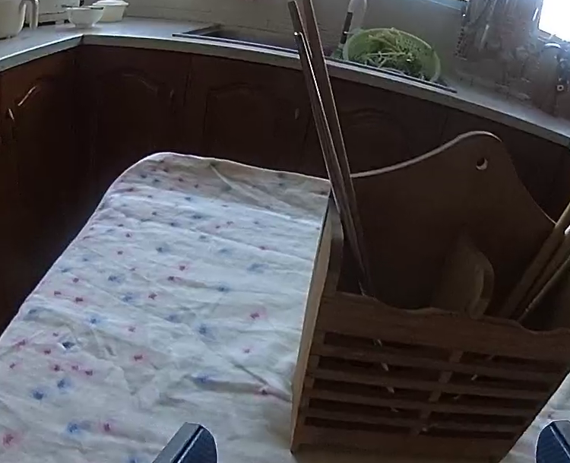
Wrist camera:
distance between the surface at (x=362, y=140) and the surface at (x=68, y=68):
862 millimeters.
viewer distance to the surface at (x=153, y=58):
1199 millimeters.
the surface at (x=145, y=84) distance from viewpoint:
1236 millimeters.
farther of the surface at (x=159, y=60) and the surface at (x=88, y=443):
The surface at (x=159, y=60).
